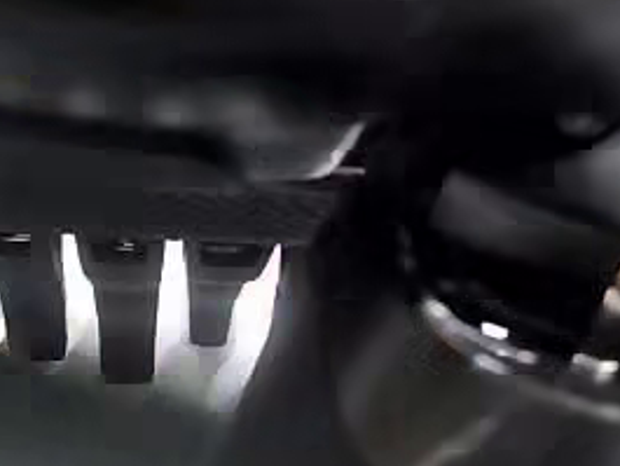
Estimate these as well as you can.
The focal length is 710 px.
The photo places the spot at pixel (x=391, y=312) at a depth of 58 mm.
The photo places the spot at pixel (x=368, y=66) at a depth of 55 mm.
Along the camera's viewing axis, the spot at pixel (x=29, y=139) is 57 mm out.
